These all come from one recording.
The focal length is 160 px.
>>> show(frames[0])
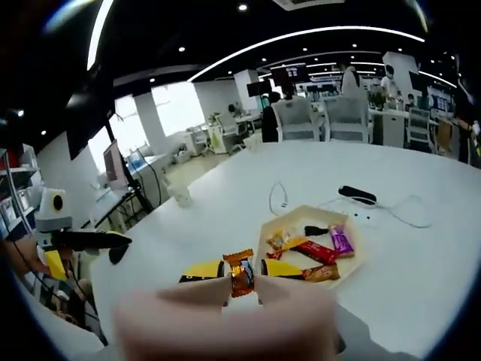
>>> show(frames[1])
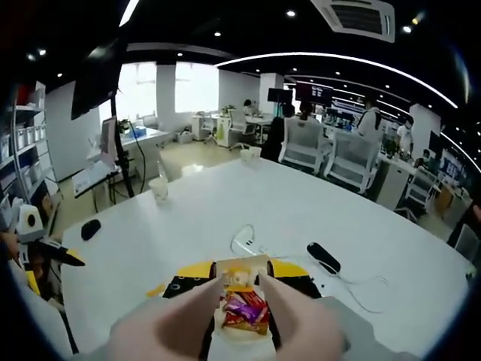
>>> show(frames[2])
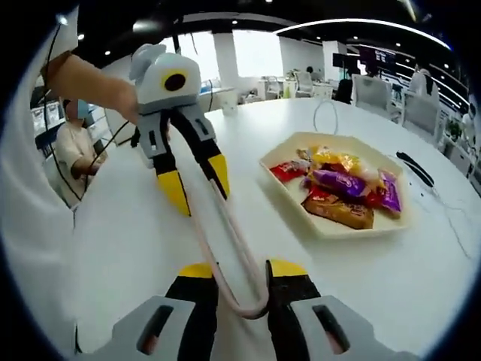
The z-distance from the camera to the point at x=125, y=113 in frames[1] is 302 cm.
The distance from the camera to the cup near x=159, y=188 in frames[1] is 51 cm.
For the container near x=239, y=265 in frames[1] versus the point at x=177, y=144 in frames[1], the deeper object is the point at x=177, y=144 in frames[1].
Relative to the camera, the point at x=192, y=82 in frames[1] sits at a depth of 405 cm.
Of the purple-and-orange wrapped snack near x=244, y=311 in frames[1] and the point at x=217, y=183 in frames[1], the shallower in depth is the purple-and-orange wrapped snack near x=244, y=311 in frames[1].
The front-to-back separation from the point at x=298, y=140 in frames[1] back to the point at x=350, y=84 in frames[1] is 220 cm.
